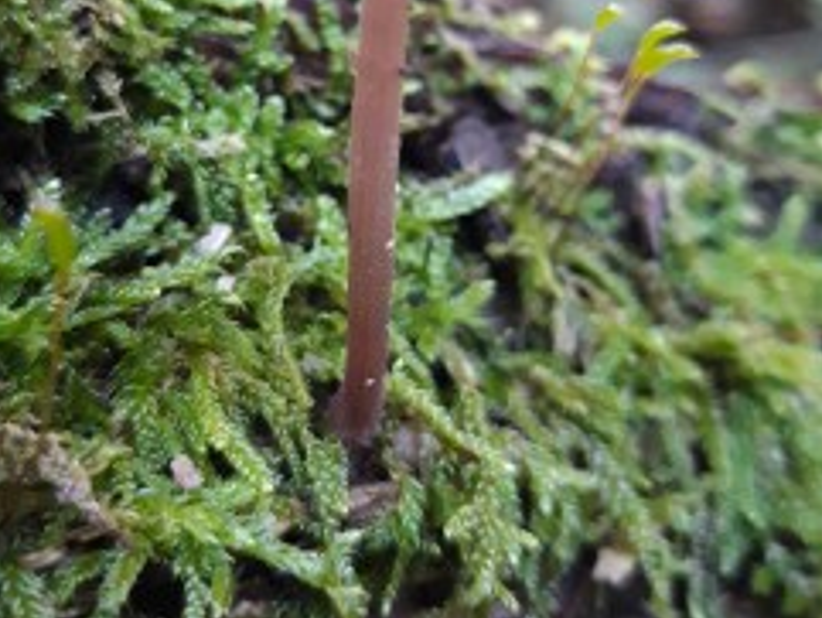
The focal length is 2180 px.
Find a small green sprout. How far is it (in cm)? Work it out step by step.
Pixel: (59, 291)
Endpoints: (46, 428), (56, 199)
Apparent size = sqrt((56 - 46)^2 + (428 - 199)^2) = 229 px
Physical size: about 1.2 cm
Depth = focal length * physical size / apparent size = 2180 * 1.2 / 229 = 11.4 cm
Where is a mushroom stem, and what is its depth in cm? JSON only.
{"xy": [380, 148], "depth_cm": 13.4}
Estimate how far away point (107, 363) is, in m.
0.134
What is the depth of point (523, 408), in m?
0.152
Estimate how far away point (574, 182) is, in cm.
16.6
